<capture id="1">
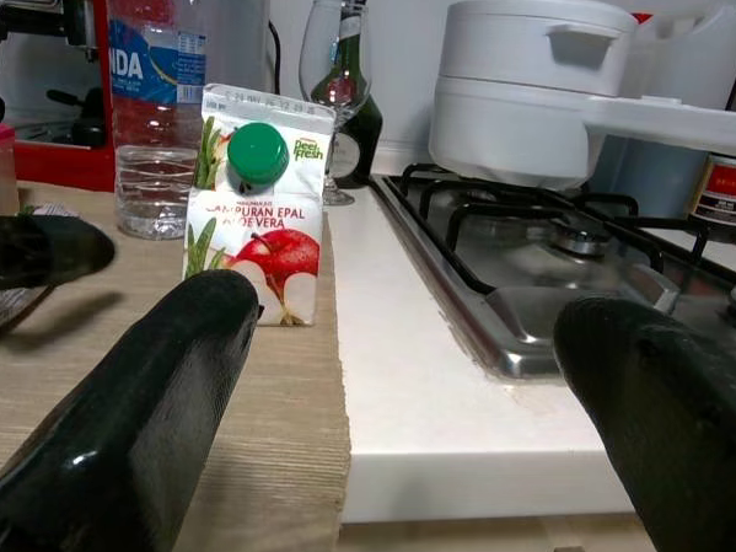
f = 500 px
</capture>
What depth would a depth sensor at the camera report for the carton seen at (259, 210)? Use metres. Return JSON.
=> {"value_m": 0.234}
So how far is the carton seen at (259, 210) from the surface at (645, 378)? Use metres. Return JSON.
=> {"value_m": 0.191}
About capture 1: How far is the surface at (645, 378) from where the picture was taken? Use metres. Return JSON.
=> {"value_m": 0.073}
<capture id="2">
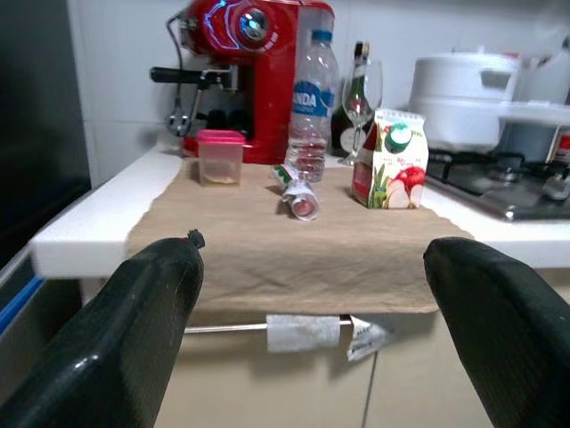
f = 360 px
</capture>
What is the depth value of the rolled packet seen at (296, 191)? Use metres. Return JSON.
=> {"value_m": 0.370}
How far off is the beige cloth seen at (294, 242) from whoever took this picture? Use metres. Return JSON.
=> {"value_m": 0.322}
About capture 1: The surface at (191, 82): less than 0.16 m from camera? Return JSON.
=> {"value": false}
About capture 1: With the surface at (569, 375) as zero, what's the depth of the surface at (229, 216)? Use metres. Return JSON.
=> {"value_m": 0.134}
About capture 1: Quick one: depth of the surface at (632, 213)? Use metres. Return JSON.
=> {"value_m": 0.494}
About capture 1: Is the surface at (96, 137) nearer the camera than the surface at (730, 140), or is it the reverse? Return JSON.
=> {"value": "surface at (730, 140)"}
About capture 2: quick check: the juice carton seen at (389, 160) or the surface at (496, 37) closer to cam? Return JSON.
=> {"value": "juice carton seen at (389, 160)"}
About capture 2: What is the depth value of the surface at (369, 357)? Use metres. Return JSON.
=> {"value_m": 0.403}
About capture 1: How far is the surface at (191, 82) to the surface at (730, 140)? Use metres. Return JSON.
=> {"value_m": 0.393}
